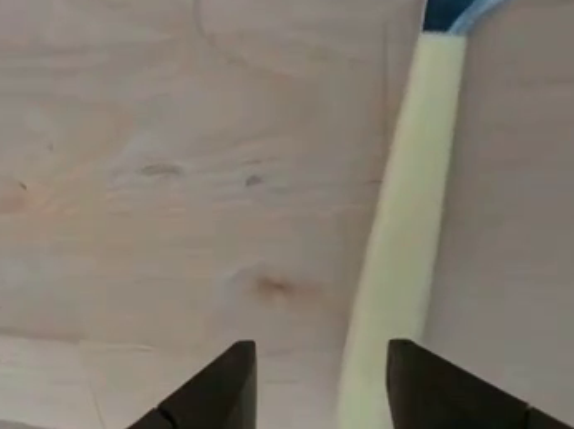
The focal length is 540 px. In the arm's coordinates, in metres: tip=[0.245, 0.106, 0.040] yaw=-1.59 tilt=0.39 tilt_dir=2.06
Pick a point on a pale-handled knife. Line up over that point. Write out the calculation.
Pale-handled knife: at (398, 284)
Spot straight below the gripper: (362, 260)
Offset right in the image ≈ 0.010 m
Offset up in the image ≈ -0.005 m
Image right, in the arm's axes = (cos(yaw), sin(yaw)) = (cos(-1.59), sin(-1.59)) = (-0.019, -1.000)
Image up, in the arm's axes = (-sin(yaw), cos(yaw)) = (1.000, -0.019)
Move = offset right · image right + offset up · image up = 0.010 · (-0.019, -1.000) + (-0.005) · (1.000, -0.019) = (-0.005, -0.010) m
Target = tip + move = (0.245, 0.106) + (-0.005, -0.010) = (0.240, 0.096) m
Length of the move = √((-0.005)² + (-0.010)²) = 0.011 m
Lined up to begin with (within 0.02 m)? 0.011 < 0.02, so yes
